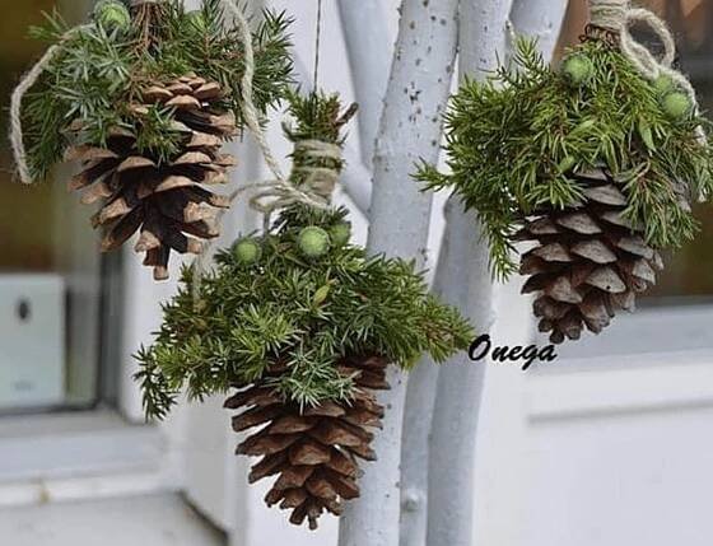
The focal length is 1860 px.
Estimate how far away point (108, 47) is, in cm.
66.7
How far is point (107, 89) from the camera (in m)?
0.656
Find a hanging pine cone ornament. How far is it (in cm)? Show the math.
Location: (299, 335)
Edge pixels: (292, 522), (334, 98)
Size in the image = √((334 - 292)² + (522 - 98)²) = 426 px
True size ≈ 16.1 cm
Distance = focal length × true size / size in the image = 1860 × 16.1 / 426 = 70.3 cm
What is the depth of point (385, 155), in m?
0.755
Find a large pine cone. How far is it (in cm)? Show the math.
Location: (157, 180)
Edge pixels: (116, 248), (213, 83)
Size in the image = √((213 - 116)² + (248 - 83)²) = 191 px
True size ≈ 6.8 cm
Distance = focal length × true size / size in the image = 1860 × 6.8 / 191 = 66.2 cm
